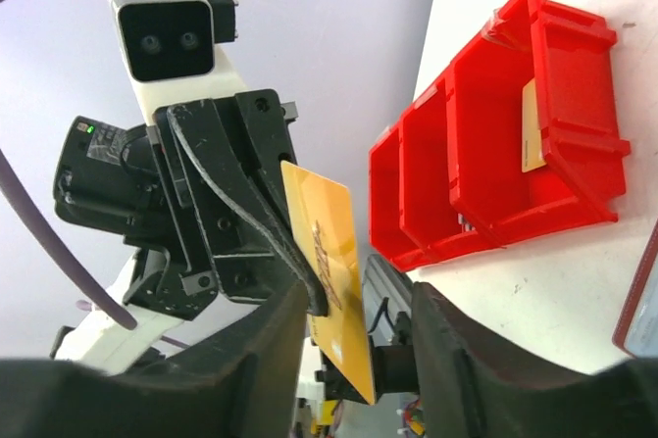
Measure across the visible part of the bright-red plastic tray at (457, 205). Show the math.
True size ≈ 18.1 cm
Edge pixels: (470, 41), (517, 241)
Size in pixels = √((517 − 470)² + (241 − 41)²) = 205 px
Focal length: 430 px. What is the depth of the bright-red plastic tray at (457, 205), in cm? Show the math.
Depth = focal length × true size ÷ size in pixels = 430 × 18.1 ÷ 205 = 38.0 cm
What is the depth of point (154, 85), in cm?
21.6
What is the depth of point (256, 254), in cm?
20.3
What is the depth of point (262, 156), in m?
0.21
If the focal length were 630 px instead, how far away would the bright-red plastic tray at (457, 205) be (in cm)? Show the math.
Depth = focal length × true size ÷ size in pixels = 630 × 18.1 ÷ 205 = 55.6 cm
